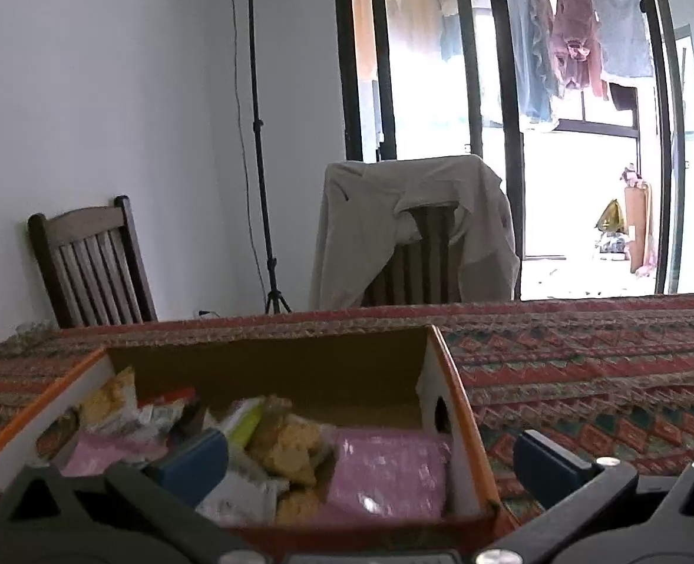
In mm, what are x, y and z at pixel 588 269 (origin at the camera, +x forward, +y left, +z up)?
(3292, -2012, 152)

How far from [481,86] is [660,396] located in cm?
187.5

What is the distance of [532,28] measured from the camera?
209.9cm

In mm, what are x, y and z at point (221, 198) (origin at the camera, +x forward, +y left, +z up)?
(1897, 561, 382)

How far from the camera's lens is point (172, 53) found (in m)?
1.43

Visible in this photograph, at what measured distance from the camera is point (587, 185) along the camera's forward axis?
128.24 inches

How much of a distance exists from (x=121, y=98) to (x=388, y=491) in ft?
4.45

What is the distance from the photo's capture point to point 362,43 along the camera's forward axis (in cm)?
184.6

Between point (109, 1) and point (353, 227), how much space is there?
1053 mm

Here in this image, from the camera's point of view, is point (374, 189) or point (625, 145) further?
point (625, 145)

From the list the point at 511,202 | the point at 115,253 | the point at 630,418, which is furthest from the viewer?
the point at 511,202

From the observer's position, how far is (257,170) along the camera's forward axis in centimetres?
176.4

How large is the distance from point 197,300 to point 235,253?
364 mm

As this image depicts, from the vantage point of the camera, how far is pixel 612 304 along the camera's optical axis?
580mm

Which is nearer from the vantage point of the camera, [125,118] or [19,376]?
[19,376]

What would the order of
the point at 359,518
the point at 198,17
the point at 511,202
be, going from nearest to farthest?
the point at 359,518, the point at 198,17, the point at 511,202

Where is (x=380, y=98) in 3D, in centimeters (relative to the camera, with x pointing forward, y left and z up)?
(184.8, -13.8, 82.6)

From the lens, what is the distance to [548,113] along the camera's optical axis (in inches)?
86.46

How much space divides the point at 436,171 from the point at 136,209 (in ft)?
2.95

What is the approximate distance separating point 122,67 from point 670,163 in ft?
8.02

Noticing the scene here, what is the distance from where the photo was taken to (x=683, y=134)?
5.622 ft

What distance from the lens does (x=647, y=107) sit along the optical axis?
2848mm

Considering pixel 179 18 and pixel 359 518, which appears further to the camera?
pixel 179 18
